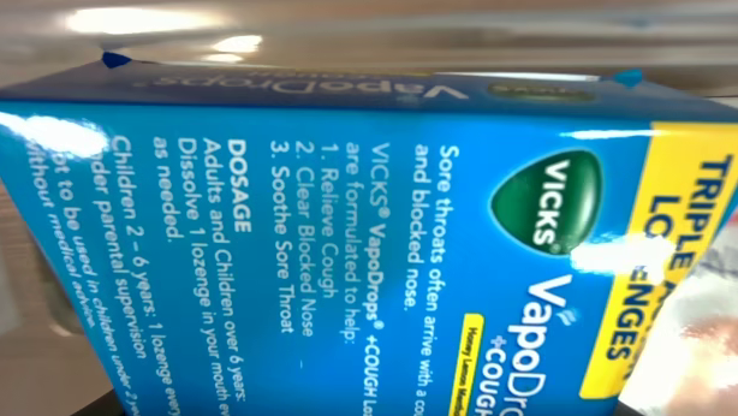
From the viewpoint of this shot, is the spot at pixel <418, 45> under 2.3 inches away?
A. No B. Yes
A. No
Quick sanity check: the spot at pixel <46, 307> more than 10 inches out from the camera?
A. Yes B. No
B. No
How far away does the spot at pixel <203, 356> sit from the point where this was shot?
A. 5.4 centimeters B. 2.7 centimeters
A. 5.4 centimeters
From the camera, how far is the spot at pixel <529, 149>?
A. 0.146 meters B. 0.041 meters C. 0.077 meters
B. 0.041 meters
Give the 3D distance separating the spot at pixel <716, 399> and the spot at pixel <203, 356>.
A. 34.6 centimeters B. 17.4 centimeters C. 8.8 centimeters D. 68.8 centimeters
B. 17.4 centimeters
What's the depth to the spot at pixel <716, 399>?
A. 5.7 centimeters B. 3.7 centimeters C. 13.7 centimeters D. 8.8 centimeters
C. 13.7 centimeters
